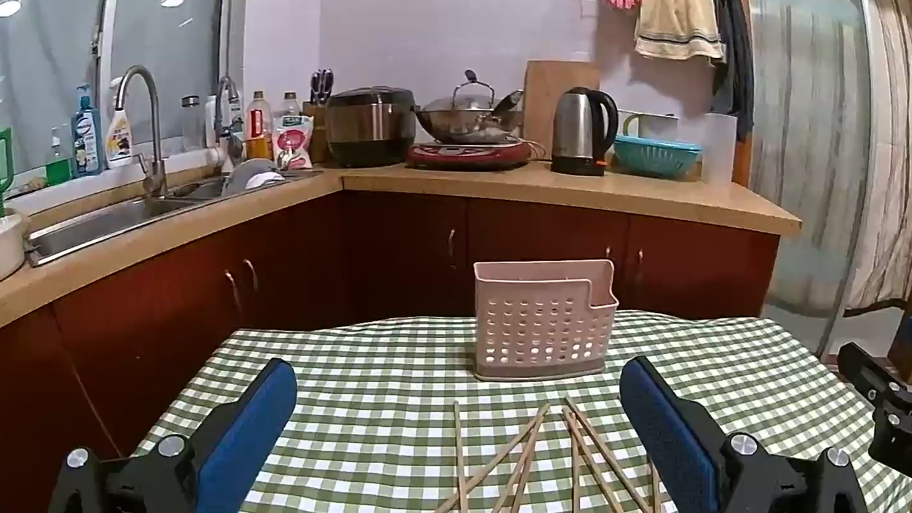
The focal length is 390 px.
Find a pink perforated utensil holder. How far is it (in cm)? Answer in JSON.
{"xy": [545, 317], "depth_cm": 46.9}
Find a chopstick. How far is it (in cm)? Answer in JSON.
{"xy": [460, 480], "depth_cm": 33.9}
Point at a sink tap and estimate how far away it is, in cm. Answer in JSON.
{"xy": [153, 179], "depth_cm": 83.5}
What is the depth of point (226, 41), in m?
1.192
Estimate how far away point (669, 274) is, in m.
0.780
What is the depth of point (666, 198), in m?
0.744
